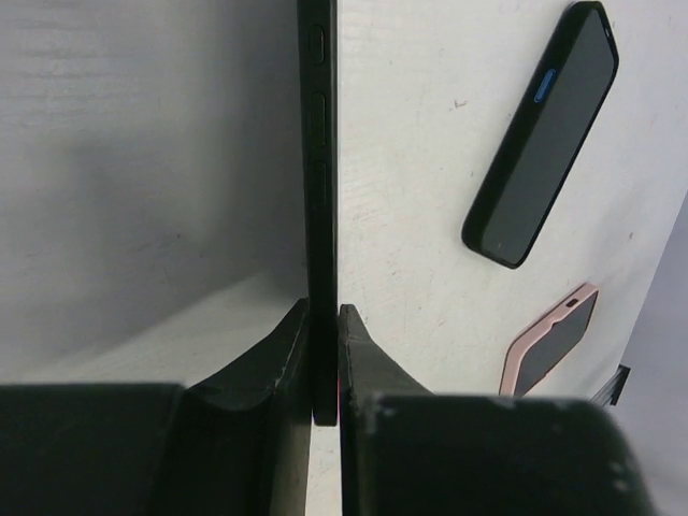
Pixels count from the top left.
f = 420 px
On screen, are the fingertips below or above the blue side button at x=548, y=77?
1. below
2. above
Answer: 1
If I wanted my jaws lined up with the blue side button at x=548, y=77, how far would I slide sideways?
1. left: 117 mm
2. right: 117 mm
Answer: 2
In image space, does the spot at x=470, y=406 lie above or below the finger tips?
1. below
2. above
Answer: 1
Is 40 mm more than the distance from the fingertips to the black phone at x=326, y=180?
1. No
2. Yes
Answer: 1
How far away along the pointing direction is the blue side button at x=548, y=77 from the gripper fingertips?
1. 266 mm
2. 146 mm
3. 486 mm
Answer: 2
